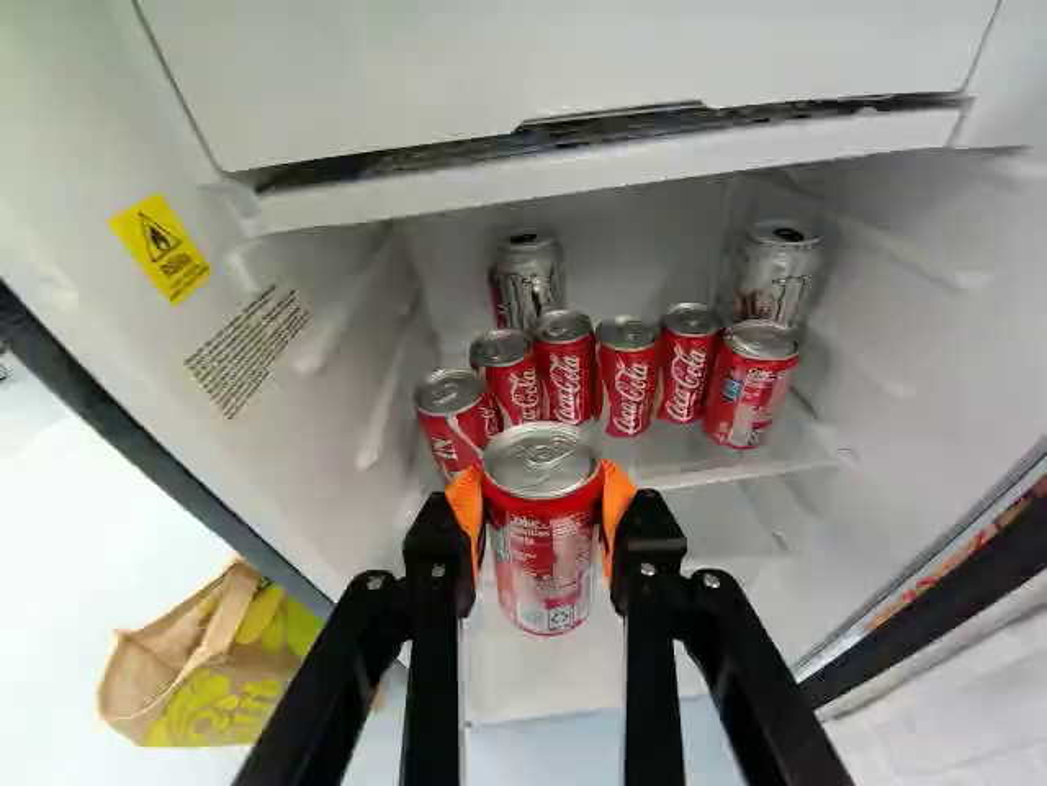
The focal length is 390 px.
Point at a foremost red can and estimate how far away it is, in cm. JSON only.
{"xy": [543, 475], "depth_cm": 15.8}
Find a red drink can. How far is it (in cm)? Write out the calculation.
Location: (689, 326)
Endpoints: (686, 423), (691, 304)
Size in pixels = √((691 − 686)² + (423 − 304)²) = 119 px
Physical size ≈ 11.0 cm
Depth = focal length × physical size ÷ size in pixels = 390 × 11.0 ÷ 119 = 36.1 cm
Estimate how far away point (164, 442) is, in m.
0.147
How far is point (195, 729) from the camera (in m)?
0.416
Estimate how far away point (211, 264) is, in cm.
16.3
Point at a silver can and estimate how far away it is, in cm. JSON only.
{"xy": [779, 262], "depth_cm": 31.0}
